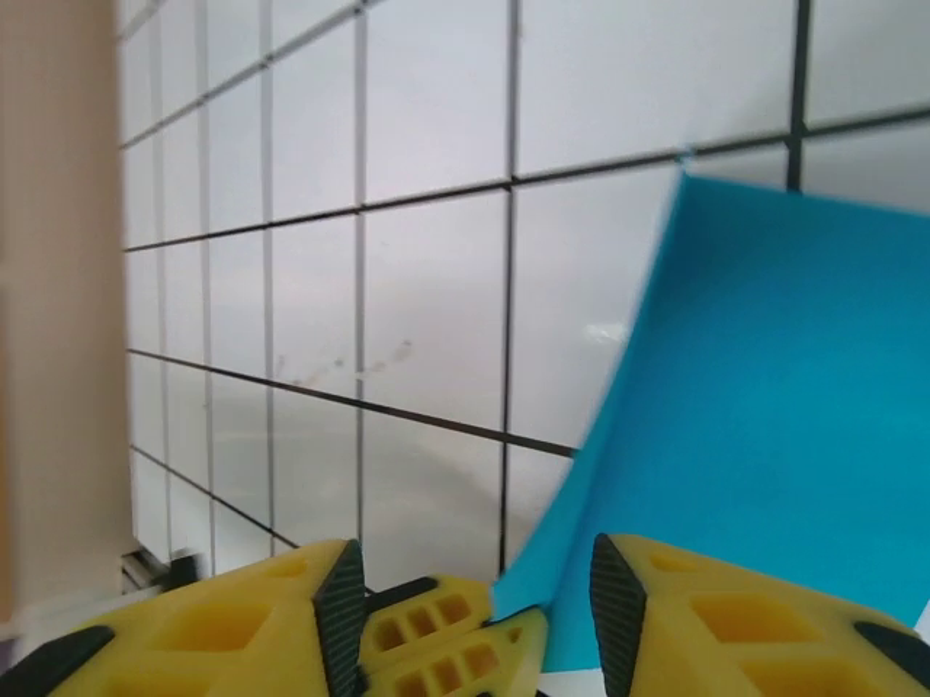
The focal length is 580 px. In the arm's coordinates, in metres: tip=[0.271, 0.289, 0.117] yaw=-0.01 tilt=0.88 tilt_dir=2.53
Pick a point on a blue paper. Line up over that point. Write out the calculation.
Blue paper: at (760, 434)
Spot straight below the gripper: (734, 462)
Offset right in the picture: about 0.008 m
Offset up in the picture: about 0.009 m
Picture right, in the arm's axes = (cos(yaw), sin(yaw)) = (cos(-0.01), sin(-0.01)) = (1.000, -0.010)
Picture up, in the arm's axes = (-sin(yaw), cos(yaw)) = (0.010, 1.000)
Move = offset right * picture right + offset up * picture up = 0.008 * (1.000, -0.010) + 0.009 * (0.010, 1.000) = (0.008, 0.009) m
New position = tip + move = (0.271, 0.289) + (0.008, 0.009) = (0.279, 0.298) m
Length of the move = sqrt(0.008^2 + 0.009^2) = 0.012 m
Lined up before the move (within 0.02 m)? 0.012 < 0.02, so yes
